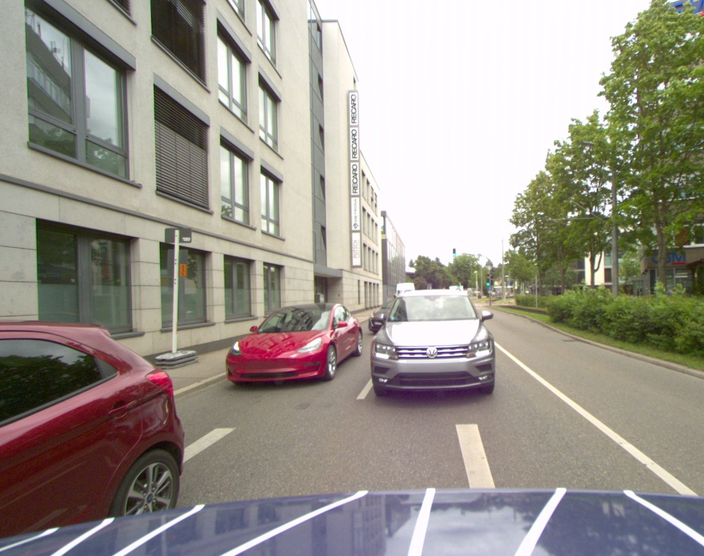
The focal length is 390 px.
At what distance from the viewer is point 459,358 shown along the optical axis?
4.94 meters

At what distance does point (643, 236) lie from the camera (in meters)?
21.4

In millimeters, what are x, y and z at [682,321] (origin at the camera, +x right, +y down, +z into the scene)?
(7298, 925, 7186)

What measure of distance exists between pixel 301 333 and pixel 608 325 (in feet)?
30.9

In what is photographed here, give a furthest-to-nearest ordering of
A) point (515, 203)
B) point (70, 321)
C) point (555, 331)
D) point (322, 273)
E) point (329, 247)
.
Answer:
point (515, 203) > point (329, 247) > point (322, 273) > point (555, 331) > point (70, 321)

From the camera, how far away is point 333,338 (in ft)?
26.3

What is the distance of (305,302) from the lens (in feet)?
63.3

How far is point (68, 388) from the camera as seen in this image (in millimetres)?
2539

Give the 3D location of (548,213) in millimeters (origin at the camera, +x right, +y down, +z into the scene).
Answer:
(17768, -5901, 32138)

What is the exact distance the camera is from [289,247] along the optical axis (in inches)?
692

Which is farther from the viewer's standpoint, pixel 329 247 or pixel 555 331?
pixel 329 247

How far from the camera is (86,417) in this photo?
250 centimetres

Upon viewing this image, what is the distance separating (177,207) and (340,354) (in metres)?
5.59

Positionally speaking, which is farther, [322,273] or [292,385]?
[322,273]

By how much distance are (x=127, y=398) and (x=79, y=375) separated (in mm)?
331

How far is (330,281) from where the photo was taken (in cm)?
2776

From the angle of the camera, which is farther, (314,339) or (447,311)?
(314,339)

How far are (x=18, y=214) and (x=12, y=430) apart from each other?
5.88m

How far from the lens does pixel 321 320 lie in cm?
906

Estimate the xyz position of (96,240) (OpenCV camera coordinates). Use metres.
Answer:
(-4.62, -0.68, 8.49)

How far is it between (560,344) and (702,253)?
65.3 feet

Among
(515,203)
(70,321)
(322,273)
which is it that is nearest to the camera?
(70,321)

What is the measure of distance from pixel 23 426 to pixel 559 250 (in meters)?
34.8
